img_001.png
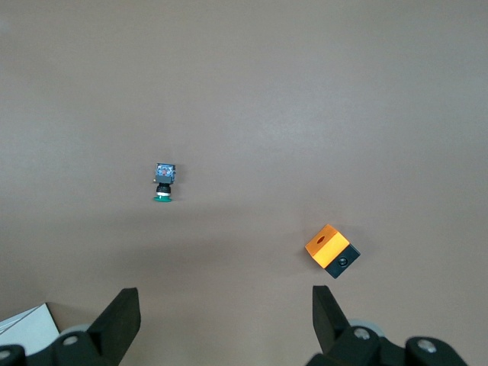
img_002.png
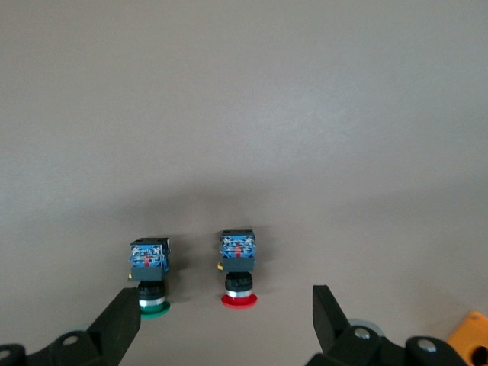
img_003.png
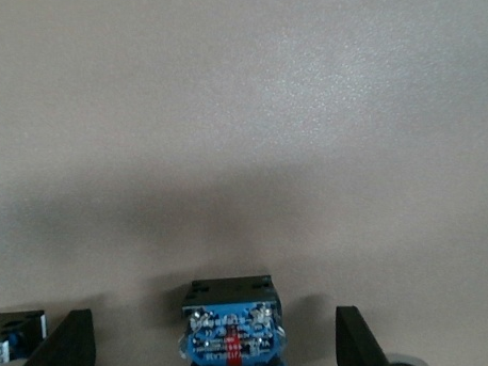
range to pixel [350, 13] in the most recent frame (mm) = 159
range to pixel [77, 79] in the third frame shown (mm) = 163
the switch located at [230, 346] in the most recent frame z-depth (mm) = 143
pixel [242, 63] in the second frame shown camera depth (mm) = 309
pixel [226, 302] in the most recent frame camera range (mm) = 143
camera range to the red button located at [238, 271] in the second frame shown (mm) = 301
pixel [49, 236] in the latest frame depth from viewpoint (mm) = 169
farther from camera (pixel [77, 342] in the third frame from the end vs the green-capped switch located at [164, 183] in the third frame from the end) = green-capped switch located at [164, 183] in the third frame from the end
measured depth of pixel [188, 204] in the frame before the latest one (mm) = 326
